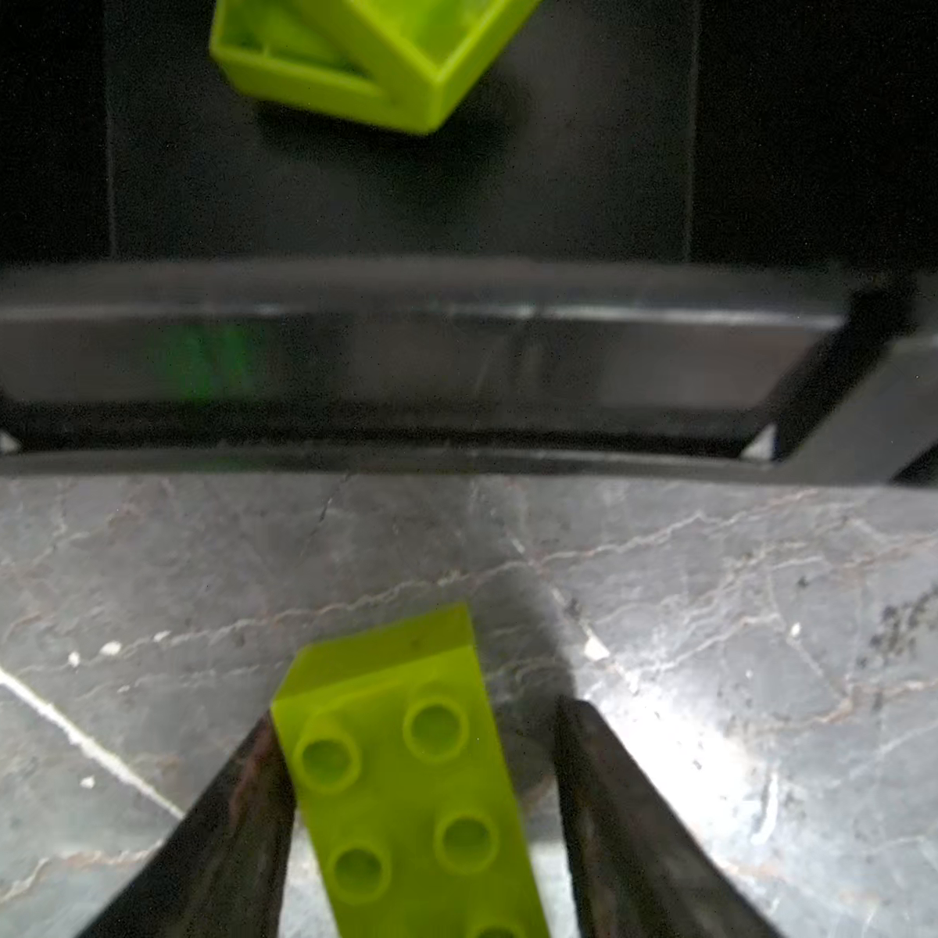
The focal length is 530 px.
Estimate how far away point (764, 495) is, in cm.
9.4
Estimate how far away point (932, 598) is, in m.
0.095
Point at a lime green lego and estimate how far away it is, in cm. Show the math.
Location: (384, 724)
Edge pixels: (305, 821), (506, 770)
Size in pixels = sqrt((506 - 305)^2 + (821 - 770)^2) = 207 px
True size: about 3.0 cm
Depth = focal length * true size / size in pixels = 530 * 3.0 / 207 = 7.7 cm
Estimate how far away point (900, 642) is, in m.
0.096
